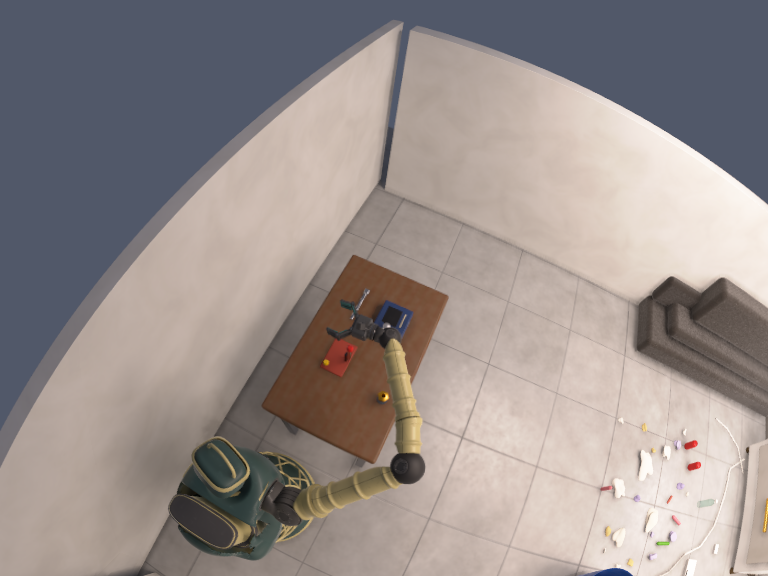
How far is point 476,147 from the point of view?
9.221 feet

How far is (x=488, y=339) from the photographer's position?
2909 millimetres

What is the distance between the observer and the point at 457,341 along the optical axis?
2874 mm

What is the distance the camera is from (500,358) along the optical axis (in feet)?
9.30

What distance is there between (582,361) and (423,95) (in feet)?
7.99

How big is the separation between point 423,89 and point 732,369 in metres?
3.81

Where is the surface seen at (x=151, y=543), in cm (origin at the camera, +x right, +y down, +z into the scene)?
(-149.1, 163.8, 182.0)

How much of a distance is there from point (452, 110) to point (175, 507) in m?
2.86

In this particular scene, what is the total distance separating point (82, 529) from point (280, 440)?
1.40 meters

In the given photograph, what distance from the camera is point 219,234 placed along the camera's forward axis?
1561mm

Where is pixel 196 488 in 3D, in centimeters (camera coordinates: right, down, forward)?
(-66.6, 71.2, 115.4)

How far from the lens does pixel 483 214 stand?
10.890ft

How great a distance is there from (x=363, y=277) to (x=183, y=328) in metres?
1.00

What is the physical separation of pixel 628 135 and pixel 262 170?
2.30 metres

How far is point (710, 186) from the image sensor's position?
2.04m

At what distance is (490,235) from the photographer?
11.351 ft

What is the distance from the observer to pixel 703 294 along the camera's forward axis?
8.818 ft

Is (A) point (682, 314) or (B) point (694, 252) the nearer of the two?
(B) point (694, 252)

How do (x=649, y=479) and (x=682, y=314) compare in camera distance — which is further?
(x=682, y=314)

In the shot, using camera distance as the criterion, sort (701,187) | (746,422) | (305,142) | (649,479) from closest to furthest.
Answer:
(305,142)
(701,187)
(649,479)
(746,422)

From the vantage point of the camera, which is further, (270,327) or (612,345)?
(612,345)

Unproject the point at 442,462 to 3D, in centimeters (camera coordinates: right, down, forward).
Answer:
(38.7, 115.5, 239.6)

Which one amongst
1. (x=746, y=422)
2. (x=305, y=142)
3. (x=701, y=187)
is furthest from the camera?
(x=746, y=422)
